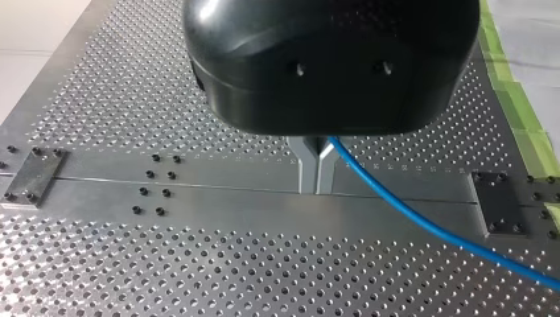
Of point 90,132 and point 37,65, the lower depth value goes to point 90,132.
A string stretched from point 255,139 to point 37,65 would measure 18 inches.
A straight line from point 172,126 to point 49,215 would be 8 inches long.
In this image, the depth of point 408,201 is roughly 21 inches.
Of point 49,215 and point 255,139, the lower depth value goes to point 49,215.
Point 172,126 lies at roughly 24 inches from the camera.
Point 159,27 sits 31 inches from the camera.
